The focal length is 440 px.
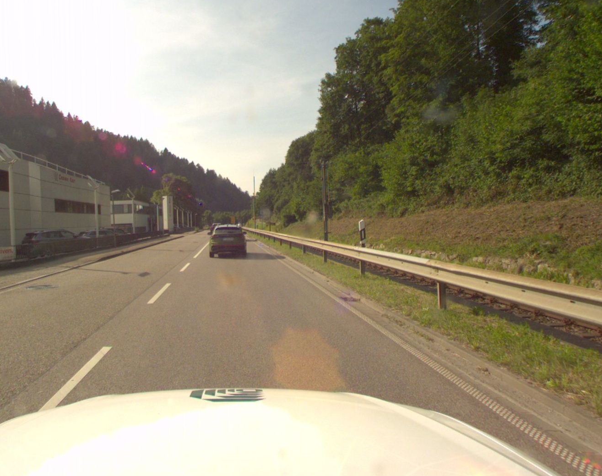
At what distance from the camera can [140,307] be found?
7.85 meters

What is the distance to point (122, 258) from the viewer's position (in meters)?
19.1

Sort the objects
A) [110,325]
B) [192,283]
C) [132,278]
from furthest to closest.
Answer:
[132,278]
[192,283]
[110,325]

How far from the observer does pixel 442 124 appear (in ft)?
112

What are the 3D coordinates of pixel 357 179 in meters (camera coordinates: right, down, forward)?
(5.65, -6.34, 50.20)

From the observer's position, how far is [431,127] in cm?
3403

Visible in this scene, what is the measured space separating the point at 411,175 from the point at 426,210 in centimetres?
430

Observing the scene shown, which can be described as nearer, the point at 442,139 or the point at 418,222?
the point at 418,222

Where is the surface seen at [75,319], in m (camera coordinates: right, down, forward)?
(-3.66, 1.30, 6.66)

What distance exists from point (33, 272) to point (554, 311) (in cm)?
1363

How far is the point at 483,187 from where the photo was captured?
90.5 feet

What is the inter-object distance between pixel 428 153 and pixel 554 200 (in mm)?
14403

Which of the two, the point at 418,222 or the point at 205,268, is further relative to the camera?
the point at 418,222

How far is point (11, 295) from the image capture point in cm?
883

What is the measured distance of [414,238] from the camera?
27378 mm

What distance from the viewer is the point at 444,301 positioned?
8008 millimetres

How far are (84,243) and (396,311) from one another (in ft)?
63.9

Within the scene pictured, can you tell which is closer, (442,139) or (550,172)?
(550,172)

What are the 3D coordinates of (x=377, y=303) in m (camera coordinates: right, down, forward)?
(1.23, 1.10, 8.17)

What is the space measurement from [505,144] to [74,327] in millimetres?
22344

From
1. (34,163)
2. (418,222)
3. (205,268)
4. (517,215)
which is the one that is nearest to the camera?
(205,268)

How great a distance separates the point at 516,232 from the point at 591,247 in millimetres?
4749

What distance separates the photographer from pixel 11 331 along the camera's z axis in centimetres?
581
